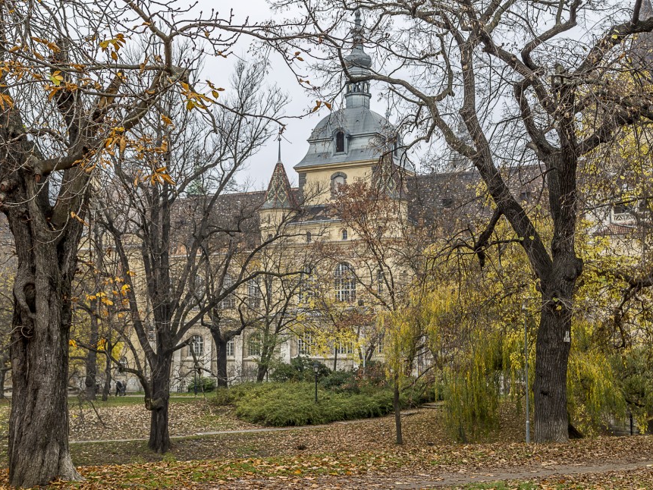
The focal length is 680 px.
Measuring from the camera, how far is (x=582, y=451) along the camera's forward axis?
12065mm

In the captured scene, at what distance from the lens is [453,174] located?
51.3ft

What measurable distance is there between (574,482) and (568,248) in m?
5.92

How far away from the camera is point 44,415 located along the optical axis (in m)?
9.07

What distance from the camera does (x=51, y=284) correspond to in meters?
9.42

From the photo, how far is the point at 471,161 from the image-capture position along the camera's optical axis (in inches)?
559

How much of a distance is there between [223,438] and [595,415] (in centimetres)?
1222

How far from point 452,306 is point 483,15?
927cm

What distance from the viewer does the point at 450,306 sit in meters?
20.9

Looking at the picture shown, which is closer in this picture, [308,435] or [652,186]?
[652,186]

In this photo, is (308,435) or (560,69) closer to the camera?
(560,69)

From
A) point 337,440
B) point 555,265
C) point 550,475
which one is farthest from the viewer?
point 337,440

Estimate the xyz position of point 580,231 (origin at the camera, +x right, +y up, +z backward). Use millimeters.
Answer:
(7108, 371, -18983)

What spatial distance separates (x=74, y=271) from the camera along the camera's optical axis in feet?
33.1

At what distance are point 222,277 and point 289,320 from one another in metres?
13.0

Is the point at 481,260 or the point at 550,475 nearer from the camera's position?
the point at 550,475

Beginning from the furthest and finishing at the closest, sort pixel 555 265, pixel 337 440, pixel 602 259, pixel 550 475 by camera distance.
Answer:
pixel 337 440, pixel 602 259, pixel 555 265, pixel 550 475

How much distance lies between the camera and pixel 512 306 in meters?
19.1

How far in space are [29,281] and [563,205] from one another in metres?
8.54

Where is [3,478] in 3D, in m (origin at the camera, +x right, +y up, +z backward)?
(-4.76, -3.44, -10.19)

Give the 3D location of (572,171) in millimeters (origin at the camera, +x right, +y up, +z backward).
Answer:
(4789, 1436, -13185)

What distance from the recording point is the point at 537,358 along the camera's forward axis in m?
14.4

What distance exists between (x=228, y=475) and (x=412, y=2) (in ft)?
30.4
